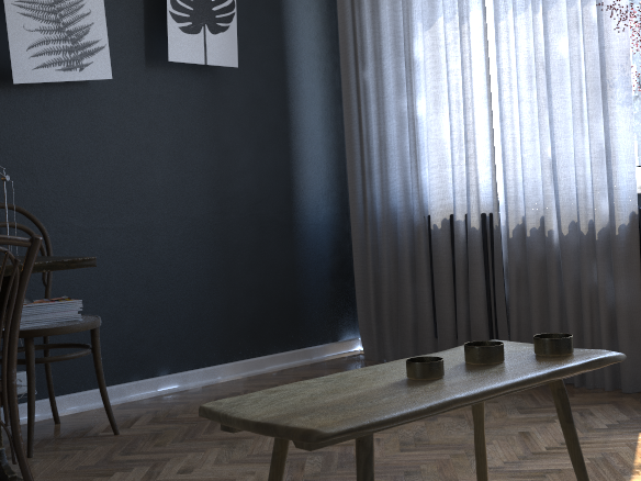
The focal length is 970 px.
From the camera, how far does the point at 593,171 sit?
13.0 ft

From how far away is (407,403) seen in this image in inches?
57.3

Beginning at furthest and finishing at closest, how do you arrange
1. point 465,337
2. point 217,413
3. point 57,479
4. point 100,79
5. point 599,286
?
point 465,337, point 100,79, point 599,286, point 57,479, point 217,413

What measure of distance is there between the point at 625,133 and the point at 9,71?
8.30ft

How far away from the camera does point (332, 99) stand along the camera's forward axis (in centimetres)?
526

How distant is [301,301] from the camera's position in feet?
16.7

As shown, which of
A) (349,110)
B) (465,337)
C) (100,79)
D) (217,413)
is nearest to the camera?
(217,413)

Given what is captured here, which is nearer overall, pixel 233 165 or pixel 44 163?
pixel 44 163

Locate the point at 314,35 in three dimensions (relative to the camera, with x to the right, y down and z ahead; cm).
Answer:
(-3, -109, 518)

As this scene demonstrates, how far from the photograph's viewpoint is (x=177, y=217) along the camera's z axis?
4.57m

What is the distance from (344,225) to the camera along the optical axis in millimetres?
5314

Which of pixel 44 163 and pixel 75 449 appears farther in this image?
pixel 44 163

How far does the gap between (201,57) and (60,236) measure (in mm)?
1078

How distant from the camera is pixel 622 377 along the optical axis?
156 inches

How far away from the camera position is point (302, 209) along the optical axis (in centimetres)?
511

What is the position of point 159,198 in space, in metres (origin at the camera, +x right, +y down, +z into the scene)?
(-0.75, -0.20, 4.51)

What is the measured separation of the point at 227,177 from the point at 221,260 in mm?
413

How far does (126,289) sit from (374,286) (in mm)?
1316

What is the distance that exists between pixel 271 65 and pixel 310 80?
0.88 feet

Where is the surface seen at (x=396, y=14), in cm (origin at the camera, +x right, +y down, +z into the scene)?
(37, -111, 477)

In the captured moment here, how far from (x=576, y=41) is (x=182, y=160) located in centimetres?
186

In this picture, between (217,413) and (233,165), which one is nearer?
(217,413)

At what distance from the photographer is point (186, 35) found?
4.48 meters
